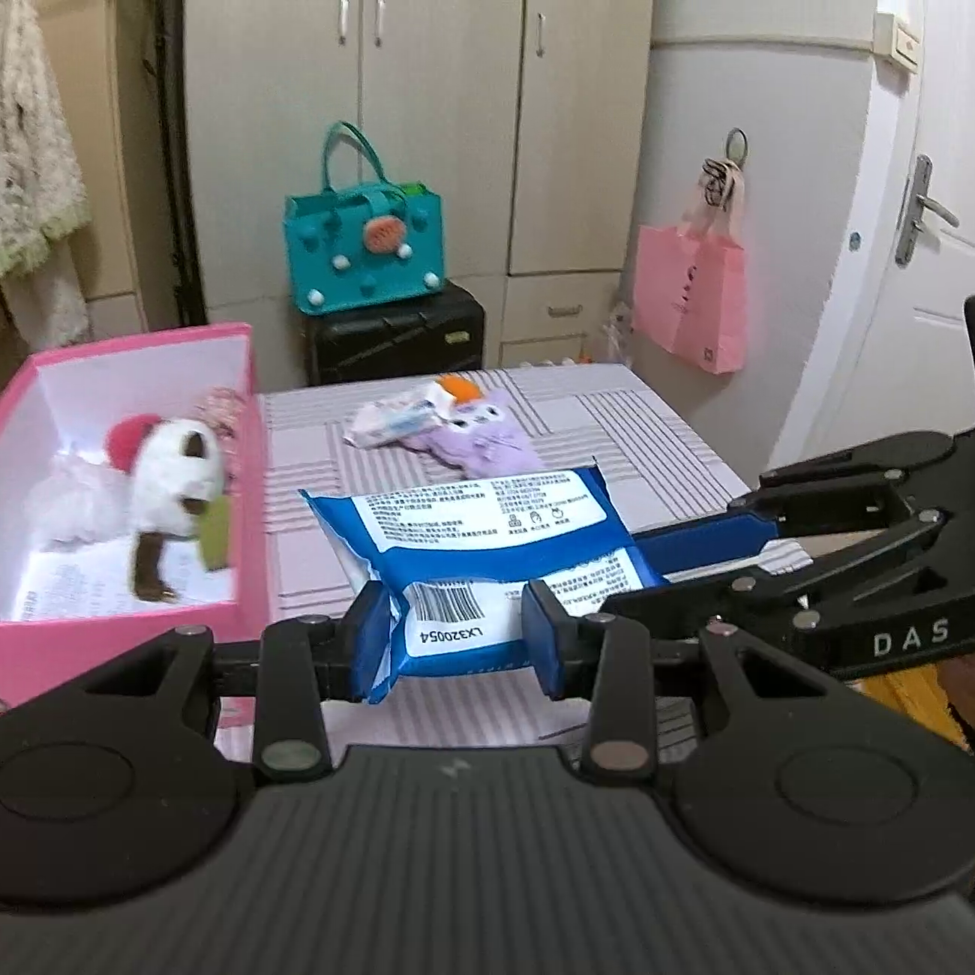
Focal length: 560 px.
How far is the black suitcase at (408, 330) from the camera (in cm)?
109.8
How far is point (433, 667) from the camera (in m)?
0.152
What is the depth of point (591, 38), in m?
0.976
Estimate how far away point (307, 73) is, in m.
0.866
